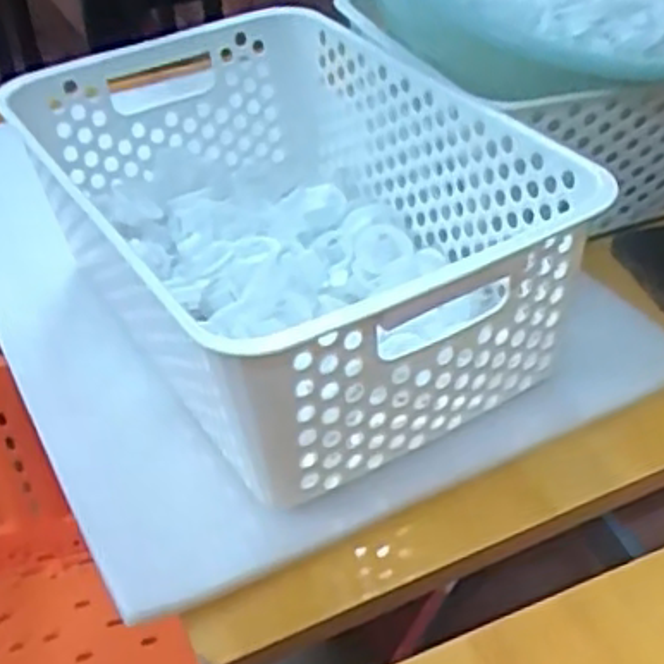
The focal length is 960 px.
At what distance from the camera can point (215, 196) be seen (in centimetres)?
58.4

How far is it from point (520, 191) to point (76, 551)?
67.4 cm

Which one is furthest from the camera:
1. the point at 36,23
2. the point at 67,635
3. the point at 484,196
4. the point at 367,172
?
the point at 36,23

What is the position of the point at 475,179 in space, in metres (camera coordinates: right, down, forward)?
(0.078, -0.082, 0.518)

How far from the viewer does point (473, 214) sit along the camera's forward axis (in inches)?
20.63

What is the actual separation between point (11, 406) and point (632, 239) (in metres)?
0.555

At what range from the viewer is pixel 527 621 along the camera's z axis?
0.391m

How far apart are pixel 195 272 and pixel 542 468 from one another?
0.220 meters

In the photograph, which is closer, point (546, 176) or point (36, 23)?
point (546, 176)

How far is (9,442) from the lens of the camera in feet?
2.951

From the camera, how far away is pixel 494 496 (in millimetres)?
441

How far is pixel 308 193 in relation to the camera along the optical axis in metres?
0.588

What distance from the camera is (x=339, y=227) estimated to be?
0.572 meters

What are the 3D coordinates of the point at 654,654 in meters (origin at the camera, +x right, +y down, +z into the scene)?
(0.128, 0.128, 0.374)

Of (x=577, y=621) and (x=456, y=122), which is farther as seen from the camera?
(x=456, y=122)

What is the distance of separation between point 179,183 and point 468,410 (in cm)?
25.2

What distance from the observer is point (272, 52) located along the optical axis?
61.7cm

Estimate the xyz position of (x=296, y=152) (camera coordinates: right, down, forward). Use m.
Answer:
(-0.023, -0.120, 0.646)

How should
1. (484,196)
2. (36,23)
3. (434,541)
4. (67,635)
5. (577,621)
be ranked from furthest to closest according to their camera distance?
(36,23) → (67,635) → (484,196) → (434,541) → (577,621)

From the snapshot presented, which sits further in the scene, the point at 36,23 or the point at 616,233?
the point at 36,23

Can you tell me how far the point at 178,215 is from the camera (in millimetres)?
568

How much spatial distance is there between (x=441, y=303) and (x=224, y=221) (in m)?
0.225

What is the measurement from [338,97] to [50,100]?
0.177 m
